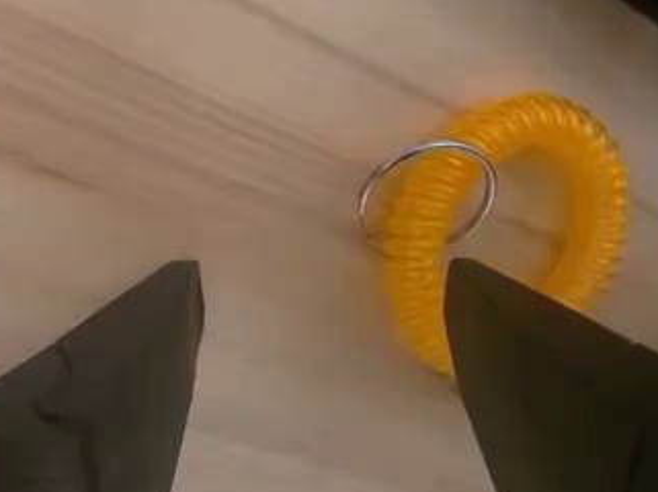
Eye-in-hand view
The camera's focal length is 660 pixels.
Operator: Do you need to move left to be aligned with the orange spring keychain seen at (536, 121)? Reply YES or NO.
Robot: NO
